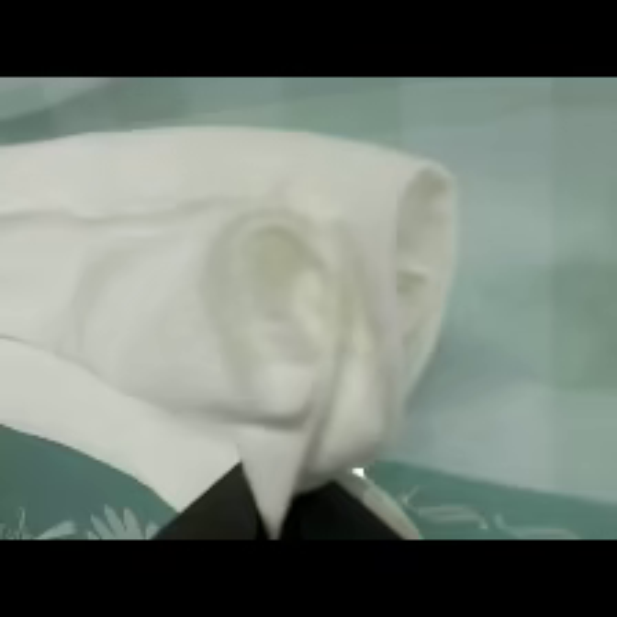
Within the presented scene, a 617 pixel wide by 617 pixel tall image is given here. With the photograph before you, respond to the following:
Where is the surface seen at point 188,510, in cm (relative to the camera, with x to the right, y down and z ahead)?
(-1.8, 3.9, 14.5)

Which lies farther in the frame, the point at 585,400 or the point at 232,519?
the point at 585,400

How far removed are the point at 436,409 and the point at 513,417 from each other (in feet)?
0.09

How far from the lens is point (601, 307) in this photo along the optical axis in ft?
0.61

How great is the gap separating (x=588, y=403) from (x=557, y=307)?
0.109ft

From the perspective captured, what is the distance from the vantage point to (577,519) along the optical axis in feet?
0.71

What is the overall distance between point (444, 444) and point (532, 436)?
33mm

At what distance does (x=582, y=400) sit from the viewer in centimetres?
20.1

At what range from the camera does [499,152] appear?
0.18 m

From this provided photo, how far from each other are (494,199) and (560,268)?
28 mm

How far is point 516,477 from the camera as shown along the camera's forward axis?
0.740 ft

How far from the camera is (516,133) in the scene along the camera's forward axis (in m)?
0.18

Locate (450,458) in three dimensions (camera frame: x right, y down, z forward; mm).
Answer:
(69, 44, 239)

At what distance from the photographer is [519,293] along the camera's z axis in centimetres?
19.9

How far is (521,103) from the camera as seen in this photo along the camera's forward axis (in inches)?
6.81

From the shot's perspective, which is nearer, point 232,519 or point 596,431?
point 232,519

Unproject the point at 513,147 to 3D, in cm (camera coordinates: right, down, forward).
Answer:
(7.0, -5.6, 18.0)

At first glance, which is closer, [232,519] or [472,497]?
[232,519]

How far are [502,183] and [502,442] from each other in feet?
0.30

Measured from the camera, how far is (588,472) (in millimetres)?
209
